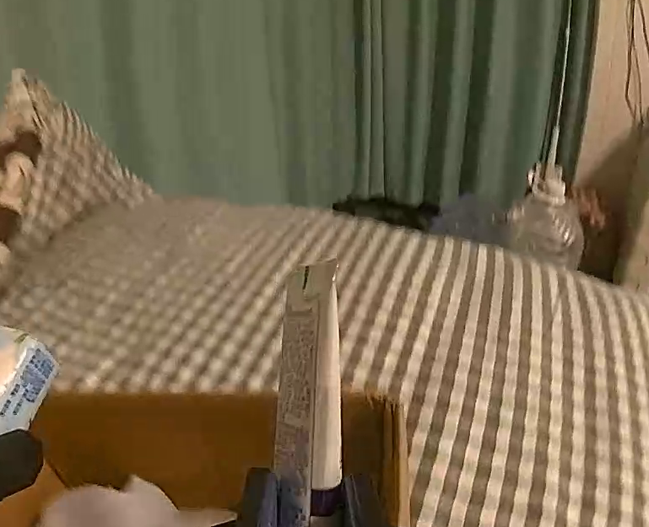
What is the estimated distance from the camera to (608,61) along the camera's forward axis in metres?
1.645

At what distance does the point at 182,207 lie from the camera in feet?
2.153

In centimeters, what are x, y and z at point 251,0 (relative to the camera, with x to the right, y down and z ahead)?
(-18.9, -73.3, 129.7)

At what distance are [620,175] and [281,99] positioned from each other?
1300 millimetres

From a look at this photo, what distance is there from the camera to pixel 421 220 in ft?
7.047

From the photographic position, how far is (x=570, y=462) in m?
0.301

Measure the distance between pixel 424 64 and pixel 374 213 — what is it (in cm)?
66.9

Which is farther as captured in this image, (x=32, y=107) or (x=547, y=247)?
(x=547, y=247)

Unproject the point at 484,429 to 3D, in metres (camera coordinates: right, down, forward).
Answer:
(0.110, 0.110, 0.329)

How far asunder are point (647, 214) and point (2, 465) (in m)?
1.720

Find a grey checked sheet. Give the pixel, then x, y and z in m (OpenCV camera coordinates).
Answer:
(563, 418), at (0.173, 0.105, 0.333)

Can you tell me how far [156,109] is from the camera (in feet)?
3.566

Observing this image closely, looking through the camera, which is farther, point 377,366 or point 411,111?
point 411,111

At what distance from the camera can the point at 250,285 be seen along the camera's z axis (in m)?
0.486

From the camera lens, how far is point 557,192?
1.441 m

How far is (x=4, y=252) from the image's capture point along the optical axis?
0.442 m

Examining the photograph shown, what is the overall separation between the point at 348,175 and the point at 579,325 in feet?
6.252

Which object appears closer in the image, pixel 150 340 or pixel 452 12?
pixel 150 340

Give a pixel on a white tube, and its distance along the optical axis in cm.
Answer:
(310, 460), 10.8 cm
